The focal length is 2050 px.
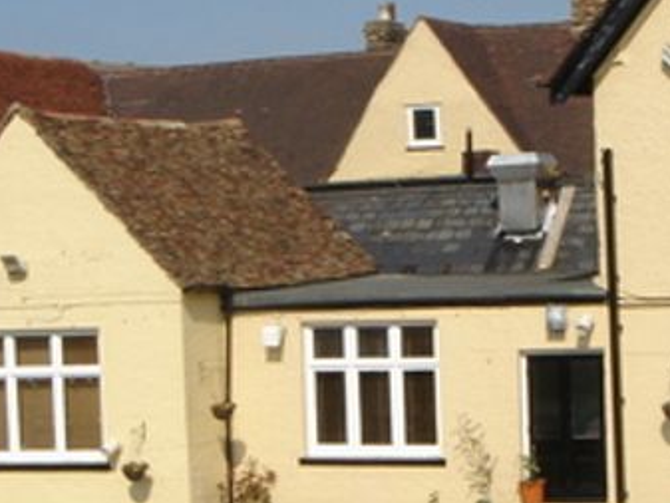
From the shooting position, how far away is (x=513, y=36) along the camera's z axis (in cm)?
4933

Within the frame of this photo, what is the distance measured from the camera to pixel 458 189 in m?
30.4

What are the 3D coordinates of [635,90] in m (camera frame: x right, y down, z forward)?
(3.60, -1.93, 24.51)

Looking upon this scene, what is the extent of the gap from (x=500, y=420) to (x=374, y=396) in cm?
175

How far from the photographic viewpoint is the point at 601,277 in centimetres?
2489

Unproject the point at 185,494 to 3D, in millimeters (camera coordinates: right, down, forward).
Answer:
(-1864, 3032, 25555)

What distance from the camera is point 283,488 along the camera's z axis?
2614 centimetres

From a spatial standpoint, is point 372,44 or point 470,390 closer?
point 470,390

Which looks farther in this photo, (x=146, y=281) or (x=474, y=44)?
(x=474, y=44)

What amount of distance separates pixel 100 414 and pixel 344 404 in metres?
3.15

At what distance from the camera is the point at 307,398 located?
85.7 ft

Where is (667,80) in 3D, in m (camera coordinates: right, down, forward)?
(3.95, -2.03, 24.30)

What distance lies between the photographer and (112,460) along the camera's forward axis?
2603 cm

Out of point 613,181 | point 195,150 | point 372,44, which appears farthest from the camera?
point 372,44

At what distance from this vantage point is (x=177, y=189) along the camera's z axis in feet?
91.5

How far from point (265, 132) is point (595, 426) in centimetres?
2546

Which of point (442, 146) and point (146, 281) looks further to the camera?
point (442, 146)

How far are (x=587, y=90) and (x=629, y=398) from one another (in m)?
3.79

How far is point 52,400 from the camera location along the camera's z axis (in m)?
26.7

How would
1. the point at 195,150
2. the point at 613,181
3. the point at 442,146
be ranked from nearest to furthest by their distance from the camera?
the point at 613,181 → the point at 195,150 → the point at 442,146

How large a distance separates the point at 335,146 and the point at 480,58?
400cm

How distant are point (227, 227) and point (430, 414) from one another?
428cm

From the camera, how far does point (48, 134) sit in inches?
1042
